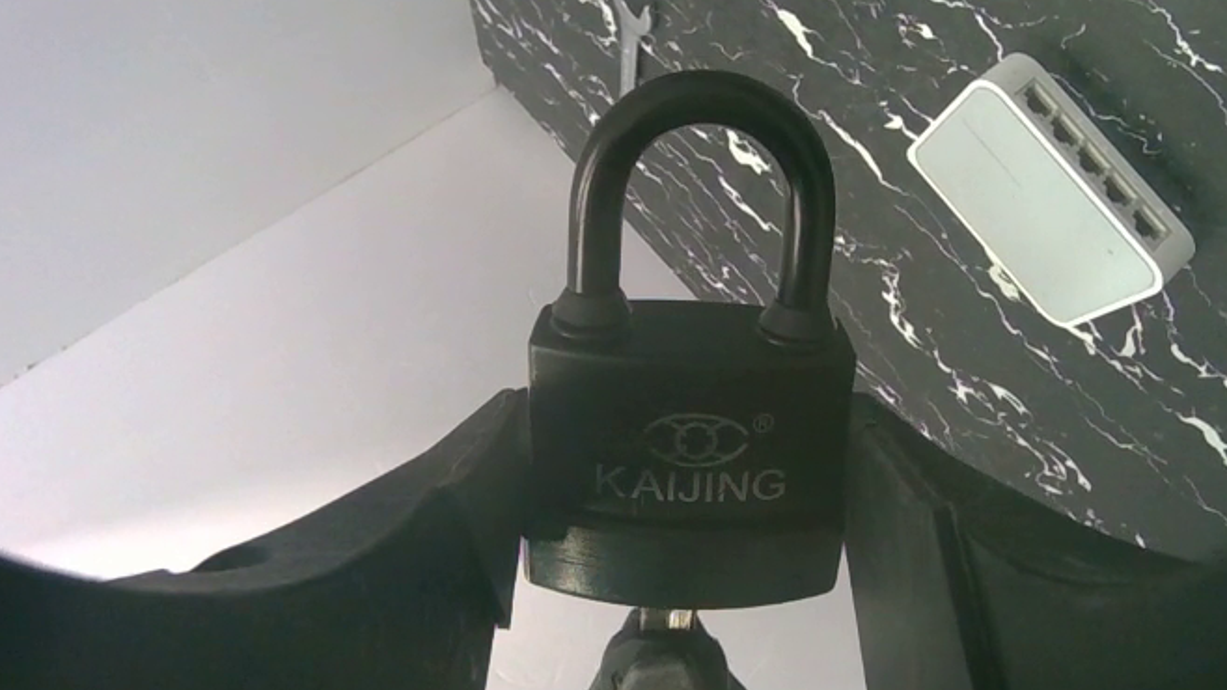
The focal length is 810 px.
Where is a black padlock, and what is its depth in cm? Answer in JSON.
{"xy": [687, 388], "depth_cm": 12.6}
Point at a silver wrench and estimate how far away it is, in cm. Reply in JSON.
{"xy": [633, 21], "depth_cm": 52.1}
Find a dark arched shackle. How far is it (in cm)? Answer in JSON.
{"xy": [692, 96], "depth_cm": 11.8}
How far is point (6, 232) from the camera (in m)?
0.613
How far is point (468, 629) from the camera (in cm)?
9.8
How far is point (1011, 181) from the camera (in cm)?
31.7
